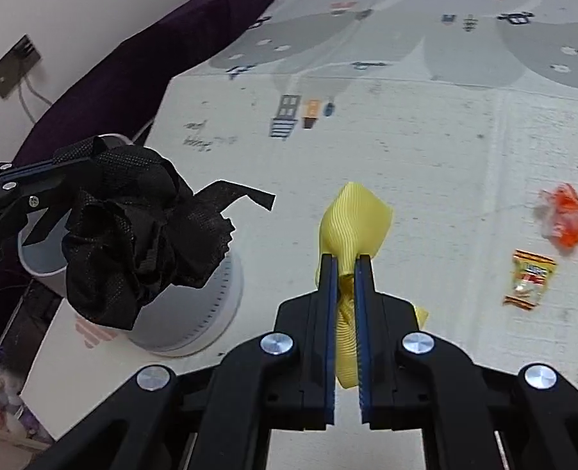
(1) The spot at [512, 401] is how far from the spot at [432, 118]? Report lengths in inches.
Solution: Approximately 26.1 inches
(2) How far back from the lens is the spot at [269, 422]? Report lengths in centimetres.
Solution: Approximately 7.4 centimetres
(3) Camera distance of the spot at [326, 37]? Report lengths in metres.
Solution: Approximately 0.928 metres
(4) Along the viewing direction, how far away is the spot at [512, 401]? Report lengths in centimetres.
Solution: Approximately 6.6 centimetres
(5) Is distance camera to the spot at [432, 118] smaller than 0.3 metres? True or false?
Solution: False
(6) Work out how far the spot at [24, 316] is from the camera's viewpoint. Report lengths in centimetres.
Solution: Approximately 81.1 centimetres
